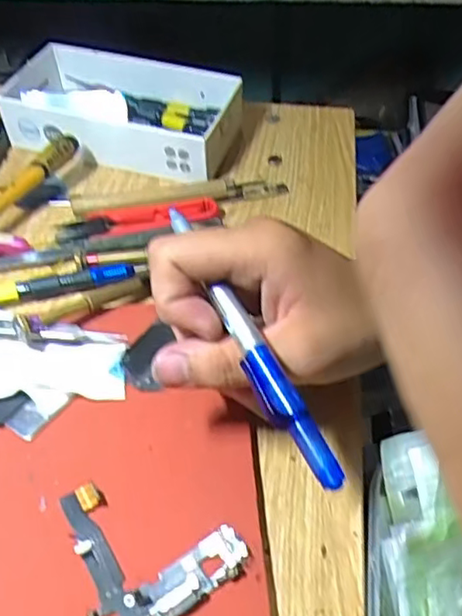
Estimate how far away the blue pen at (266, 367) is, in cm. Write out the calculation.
Edge pixels: (169, 210), (338, 491)
Physical span parallel to the image plane ≈ 13.6 cm
Span in the image = √((338 − 169)² + (491 − 210)²) = 328 px
Focal length ≈ 620 px
Depth = focal length × physical span ÷ span in the image = 620 × 13.6 ÷ 328 = 25.7 cm
